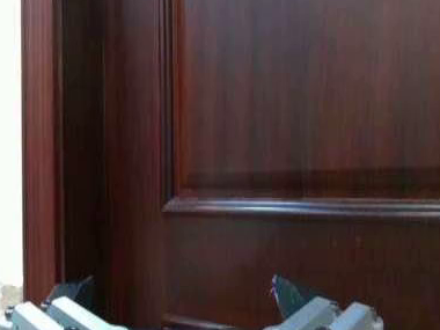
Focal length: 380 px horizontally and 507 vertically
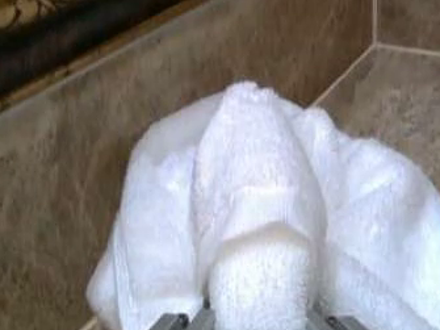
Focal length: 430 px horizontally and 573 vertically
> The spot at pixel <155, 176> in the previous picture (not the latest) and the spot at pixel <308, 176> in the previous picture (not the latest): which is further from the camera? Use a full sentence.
It's the spot at pixel <155, 176> in the previous picture (not the latest).
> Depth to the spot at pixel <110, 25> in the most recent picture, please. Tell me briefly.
Roughly 10.2 inches.
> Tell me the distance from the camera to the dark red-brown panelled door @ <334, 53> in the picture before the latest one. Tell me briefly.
Looks like 19.3 inches.
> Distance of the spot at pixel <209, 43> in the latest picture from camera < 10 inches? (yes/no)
no
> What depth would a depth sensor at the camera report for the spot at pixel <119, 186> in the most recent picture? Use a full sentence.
The spot at pixel <119, 186> in the most recent picture sits about 11.1 inches away.
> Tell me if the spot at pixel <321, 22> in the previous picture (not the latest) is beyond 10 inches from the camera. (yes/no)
yes
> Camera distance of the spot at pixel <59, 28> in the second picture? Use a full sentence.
The spot at pixel <59, 28> in the second picture sits about 9.2 inches away.
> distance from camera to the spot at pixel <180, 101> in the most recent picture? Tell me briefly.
12.1 inches or so.
